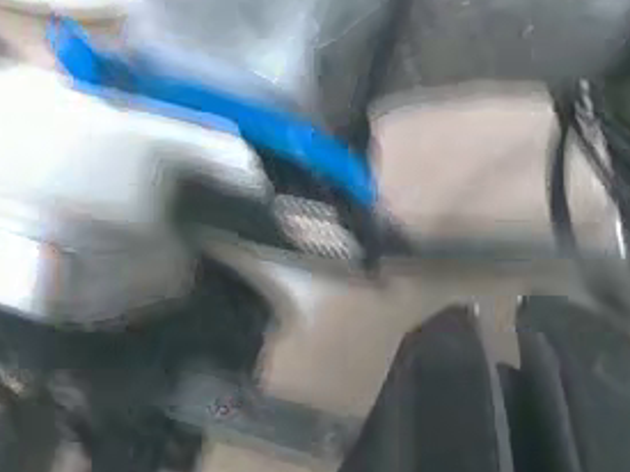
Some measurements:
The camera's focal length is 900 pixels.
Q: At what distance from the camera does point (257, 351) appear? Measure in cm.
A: 17.4 cm
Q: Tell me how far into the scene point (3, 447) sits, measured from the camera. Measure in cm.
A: 18.7 cm
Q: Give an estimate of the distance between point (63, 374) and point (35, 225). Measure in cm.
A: 4.8 cm
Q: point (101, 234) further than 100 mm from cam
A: Yep
